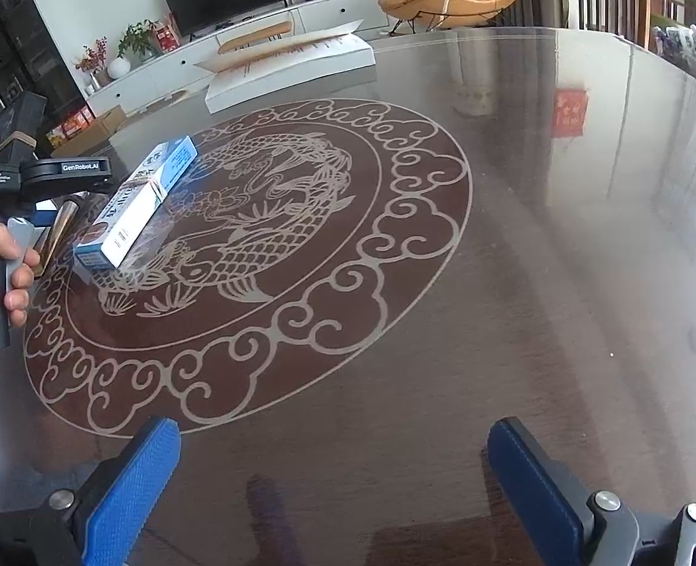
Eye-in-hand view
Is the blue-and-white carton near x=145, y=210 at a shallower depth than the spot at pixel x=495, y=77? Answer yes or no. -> Yes
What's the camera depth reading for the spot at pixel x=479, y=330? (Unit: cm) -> 15.3 cm
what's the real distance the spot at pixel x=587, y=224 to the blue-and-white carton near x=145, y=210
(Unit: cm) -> 30.8 cm
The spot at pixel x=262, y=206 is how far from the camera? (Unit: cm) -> 24.5 cm
